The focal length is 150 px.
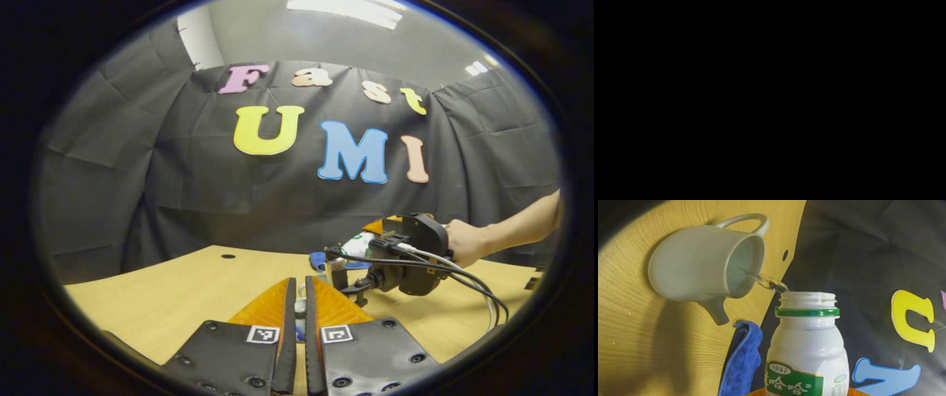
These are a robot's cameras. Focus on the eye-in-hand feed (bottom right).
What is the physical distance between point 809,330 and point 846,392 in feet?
0.218

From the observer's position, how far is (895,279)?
481 mm

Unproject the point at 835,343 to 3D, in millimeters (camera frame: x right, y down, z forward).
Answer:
(39, 31, 81)

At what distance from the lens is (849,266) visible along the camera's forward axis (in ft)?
1.821

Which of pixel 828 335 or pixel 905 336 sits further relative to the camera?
pixel 905 336

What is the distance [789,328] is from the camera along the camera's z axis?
8.7 cm

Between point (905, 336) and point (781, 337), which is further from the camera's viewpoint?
point (905, 336)

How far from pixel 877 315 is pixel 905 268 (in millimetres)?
349

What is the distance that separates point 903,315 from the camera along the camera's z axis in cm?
43.1

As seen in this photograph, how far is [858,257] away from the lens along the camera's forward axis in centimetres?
54.8

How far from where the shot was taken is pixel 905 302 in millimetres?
435

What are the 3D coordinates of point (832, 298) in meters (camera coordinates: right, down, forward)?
(0.038, -0.001, 0.091)

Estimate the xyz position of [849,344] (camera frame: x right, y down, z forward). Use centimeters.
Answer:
(27.1, 17.3, 44.9)

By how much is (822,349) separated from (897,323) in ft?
1.937

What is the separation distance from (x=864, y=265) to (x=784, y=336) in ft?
2.028

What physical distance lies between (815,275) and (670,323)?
56.1 cm

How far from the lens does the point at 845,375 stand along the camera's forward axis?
0.078 metres

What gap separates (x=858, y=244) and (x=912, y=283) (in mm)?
325

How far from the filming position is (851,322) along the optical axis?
1.576ft

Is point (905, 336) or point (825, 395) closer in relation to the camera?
point (825, 395)

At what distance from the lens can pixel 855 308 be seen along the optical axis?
19.56 inches
